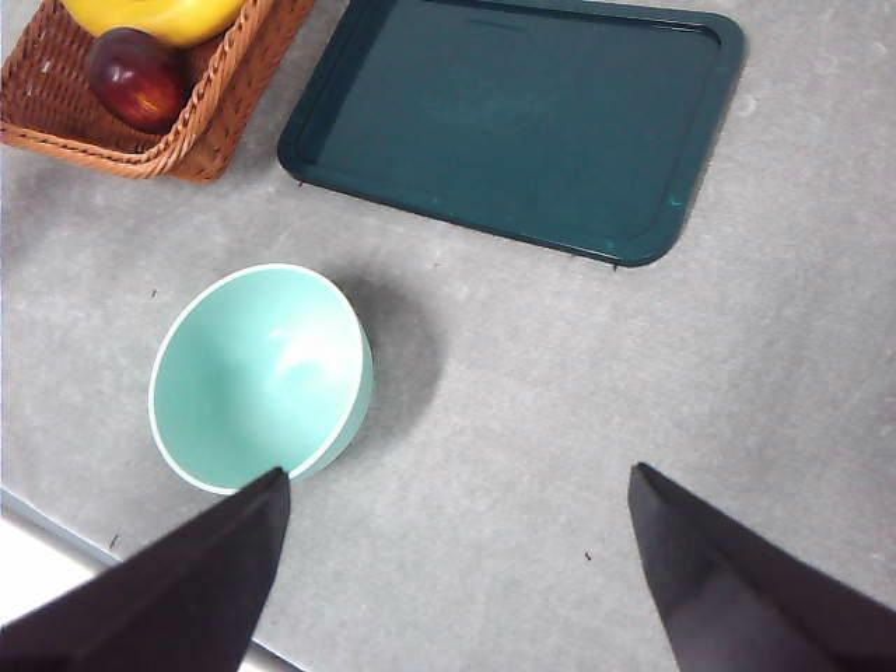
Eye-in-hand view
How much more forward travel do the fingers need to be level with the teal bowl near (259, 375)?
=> Around 9.4 inches forward.
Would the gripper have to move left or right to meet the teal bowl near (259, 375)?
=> It's left for the teal bowl near (259, 375).
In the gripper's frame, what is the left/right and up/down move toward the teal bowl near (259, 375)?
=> Move the gripper 4.7 inches left and 3.4 inches down.
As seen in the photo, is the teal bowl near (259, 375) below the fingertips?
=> No.
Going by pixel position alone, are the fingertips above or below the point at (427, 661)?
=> The fingertips appear above the point at (427, 661) in the picture.
